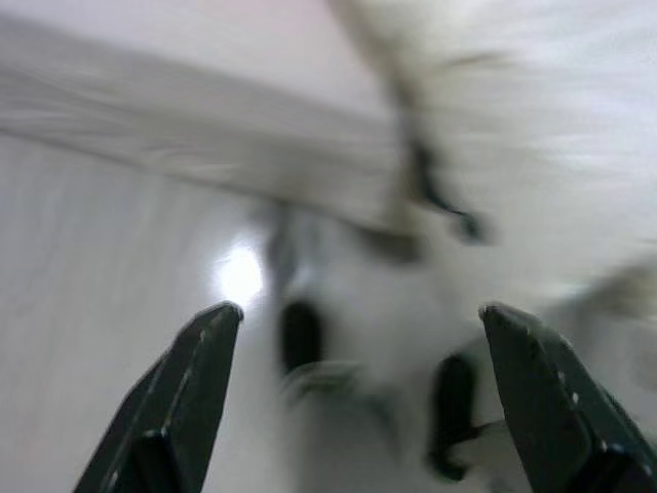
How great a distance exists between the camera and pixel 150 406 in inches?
2.76

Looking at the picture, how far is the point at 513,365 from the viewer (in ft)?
0.310

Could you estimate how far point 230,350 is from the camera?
0.352ft

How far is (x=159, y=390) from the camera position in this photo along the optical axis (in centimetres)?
7.3

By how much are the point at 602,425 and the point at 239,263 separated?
644 mm

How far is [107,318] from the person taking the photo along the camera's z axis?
639 mm

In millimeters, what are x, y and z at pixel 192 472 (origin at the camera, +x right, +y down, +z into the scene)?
(-27, 44, 80)

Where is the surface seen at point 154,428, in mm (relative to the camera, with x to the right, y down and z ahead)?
(-28, 29, 66)

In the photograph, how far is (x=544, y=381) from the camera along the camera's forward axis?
0.081 meters

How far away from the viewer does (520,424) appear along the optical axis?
0.088m

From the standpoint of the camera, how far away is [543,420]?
0.080 meters

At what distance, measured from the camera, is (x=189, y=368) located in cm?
7.7

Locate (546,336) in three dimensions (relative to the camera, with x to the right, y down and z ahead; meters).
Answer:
(0.045, 0.019, 0.087)
